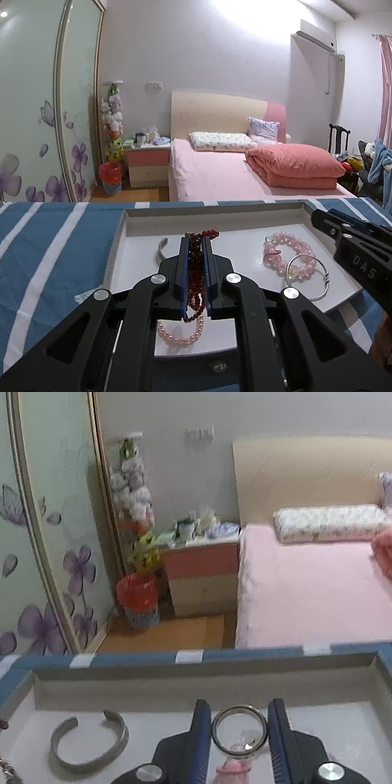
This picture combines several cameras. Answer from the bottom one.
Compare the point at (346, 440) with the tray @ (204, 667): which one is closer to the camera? The tray @ (204, 667)
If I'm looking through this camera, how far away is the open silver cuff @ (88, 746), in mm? About 236 millimetres
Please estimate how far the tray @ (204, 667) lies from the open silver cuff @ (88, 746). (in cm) About 11.6 centimetres
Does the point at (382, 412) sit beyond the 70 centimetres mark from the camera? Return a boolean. True
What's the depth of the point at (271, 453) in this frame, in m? About 1.906 metres
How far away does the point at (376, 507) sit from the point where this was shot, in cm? About 179.6 centimetres
